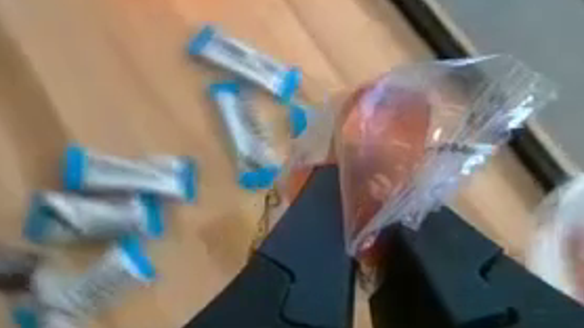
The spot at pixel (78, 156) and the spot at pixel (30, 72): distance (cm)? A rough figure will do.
The real-world distance between the spot at pixel (78, 156) and the spot at pixel (30, 72) is approximately 9cm.
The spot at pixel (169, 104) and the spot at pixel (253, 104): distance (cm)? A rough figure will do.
The real-world distance between the spot at pixel (169, 104) and the spot at pixel (253, 104) is approximately 7cm.
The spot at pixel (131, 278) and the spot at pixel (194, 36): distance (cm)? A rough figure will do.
The real-world distance between the spot at pixel (131, 278) and the spot at pixel (194, 36) is approximately 22cm.
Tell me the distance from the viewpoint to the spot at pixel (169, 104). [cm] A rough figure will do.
The estimated depth of the spot at pixel (169, 104) from the camera is 55cm.
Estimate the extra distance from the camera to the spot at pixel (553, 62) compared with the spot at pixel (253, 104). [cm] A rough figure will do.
The depth offset of the spot at pixel (553, 62) relative to the spot at pixel (253, 104) is 128cm.
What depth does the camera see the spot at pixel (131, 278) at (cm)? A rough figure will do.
The z-distance from the camera to the spot at pixel (131, 278) is 47cm.
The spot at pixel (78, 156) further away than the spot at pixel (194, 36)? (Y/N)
N
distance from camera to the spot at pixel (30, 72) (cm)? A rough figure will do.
Seen from the camera, the spot at pixel (30, 72) lies at a depth of 53cm.
